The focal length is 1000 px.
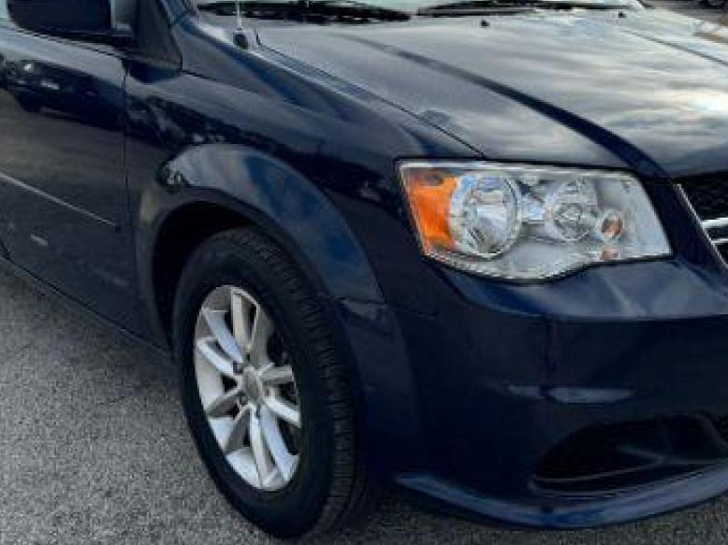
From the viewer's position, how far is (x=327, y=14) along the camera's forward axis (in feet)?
8.73

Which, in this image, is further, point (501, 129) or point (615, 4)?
point (615, 4)

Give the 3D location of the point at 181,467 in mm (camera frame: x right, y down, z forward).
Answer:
(-518, 555, 2914)

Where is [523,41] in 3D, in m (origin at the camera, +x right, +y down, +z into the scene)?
(0.42, -0.61, 2.58)

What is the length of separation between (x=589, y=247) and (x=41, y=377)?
229 centimetres

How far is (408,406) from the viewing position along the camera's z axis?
79.9 inches

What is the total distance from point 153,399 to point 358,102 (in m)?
1.62

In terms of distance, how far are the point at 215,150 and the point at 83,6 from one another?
0.58 metres

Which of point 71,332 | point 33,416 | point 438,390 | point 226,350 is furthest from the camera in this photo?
point 71,332

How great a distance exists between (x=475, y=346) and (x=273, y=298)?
1.72 ft

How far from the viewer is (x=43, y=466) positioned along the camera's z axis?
2947mm

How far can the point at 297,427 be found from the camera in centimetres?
236

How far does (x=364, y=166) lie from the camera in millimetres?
2025

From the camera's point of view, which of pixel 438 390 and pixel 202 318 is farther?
pixel 202 318

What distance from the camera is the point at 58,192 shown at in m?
3.10

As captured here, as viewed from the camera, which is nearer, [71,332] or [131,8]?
[131,8]

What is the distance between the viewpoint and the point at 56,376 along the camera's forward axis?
3.56 m

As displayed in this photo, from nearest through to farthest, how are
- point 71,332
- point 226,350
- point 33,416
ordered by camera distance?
point 226,350 → point 33,416 → point 71,332

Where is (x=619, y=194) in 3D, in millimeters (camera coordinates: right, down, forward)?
(505, -153, 1948)

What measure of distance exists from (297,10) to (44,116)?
0.93 m

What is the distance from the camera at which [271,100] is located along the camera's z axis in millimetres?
2251

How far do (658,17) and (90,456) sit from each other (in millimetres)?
2267

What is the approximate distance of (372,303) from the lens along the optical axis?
2.02 m
